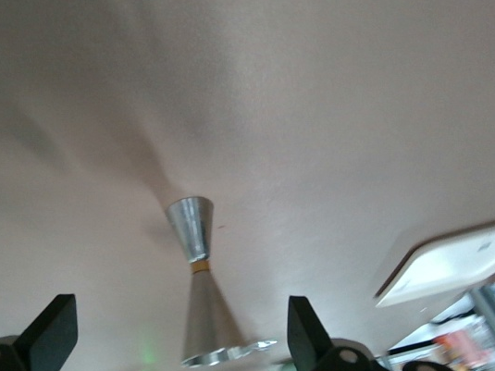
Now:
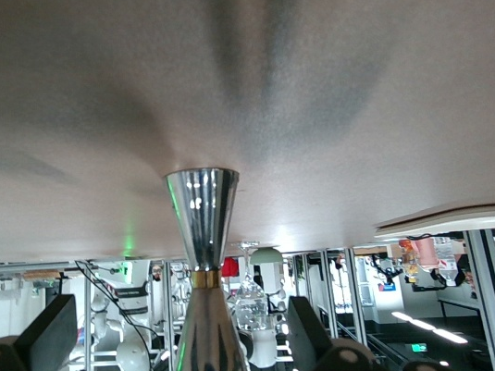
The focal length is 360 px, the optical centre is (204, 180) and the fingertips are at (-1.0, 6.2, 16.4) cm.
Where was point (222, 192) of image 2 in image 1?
[204, 213]
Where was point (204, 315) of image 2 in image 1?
[205, 301]
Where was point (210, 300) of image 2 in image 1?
[207, 281]
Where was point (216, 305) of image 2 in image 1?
[212, 285]
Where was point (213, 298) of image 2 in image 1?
[209, 279]
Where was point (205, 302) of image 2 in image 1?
[204, 286]
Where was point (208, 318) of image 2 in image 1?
[208, 302]
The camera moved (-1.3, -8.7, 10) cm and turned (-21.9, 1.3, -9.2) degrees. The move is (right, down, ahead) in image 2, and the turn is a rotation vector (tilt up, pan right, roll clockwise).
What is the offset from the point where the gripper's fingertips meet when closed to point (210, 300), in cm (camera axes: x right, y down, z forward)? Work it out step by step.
In image 1: (207, 281)
Lens distortion: small
Without the rotation = (207, 281) rotated by (21.9, -1.3, 9.2) degrees = (194, 140)
Parallax in y = 140 − 300 = -160 px
Pixels from centre = 140 − 180 = -40 px
Depth = (focal length × move down − pixels from centre × move ahead) ÷ parallax = (360 × (-8.7) − (-40) × 10) ÷ (-160) = (-3132 − (-400)) ÷ (-160) = -2732 ÷ (-160) = 17.1 cm
Right of the camera = (x − centre x) × depth ÷ focal length = (210 − 204) × 17.1 ÷ 360 = 0.3 cm
Down from the camera = (y − centre y) × depth ÷ focal length = (300 − 180) × 17.1 ÷ 360 = 5.7 cm
Offset = (right, down, depth) − fingertips = (0.3, 5.7, 17.1) − (-1.0, 6.2, 16.4) = (1.3, -0.5, 0.7) cm
Would the fingertips close on that exact spot? maybe
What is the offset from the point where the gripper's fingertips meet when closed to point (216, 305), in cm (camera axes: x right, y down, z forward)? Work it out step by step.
In image 1: (212, 285)
Lens distortion: small
Without the rotation = (212, 285) rotated by (21.9, -1.3, 9.2) degrees = (198, 144)
Parallax in y = 144 − 305 = -161 px
Pixels from centre = 144 − 180 = -36 px
Depth = (focal length × move down − pixels from centre × move ahead) ÷ parallax = (360 × (-8.7) − (-36) × 10) ÷ (-161) = (-3132 − (-360)) ÷ (-161) = -2772 ÷ (-161) = 17.2 cm
Right of the camera = (x − centre x) × depth ÷ focal length = (216 − 204) × 17.2 ÷ 360 = 0.6 cm
Down from the camera = (y − centre y) × depth ÷ focal length = (305 − 180) × 17.2 ÷ 360 = 6.0 cm
Offset = (right, down, depth) − fingertips = (0.6, 6.0, 17.2) − (-1.0, 6.2, 16.4) = (1.6, -0.2, 0.8) cm
Would the fingertips close on that exact spot? maybe
